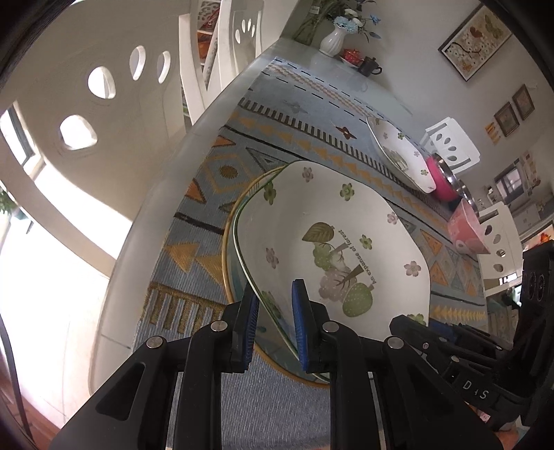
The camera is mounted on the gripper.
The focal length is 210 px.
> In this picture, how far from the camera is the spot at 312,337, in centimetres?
About 7.4 centimetres
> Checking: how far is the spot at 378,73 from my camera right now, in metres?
About 0.748 metres
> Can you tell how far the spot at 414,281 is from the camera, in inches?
About 6.9 inches
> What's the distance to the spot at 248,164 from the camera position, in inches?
About 8.5 inches
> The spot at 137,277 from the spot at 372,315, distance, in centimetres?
About 19.2 centimetres
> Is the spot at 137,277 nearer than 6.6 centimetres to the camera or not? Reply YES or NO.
NO
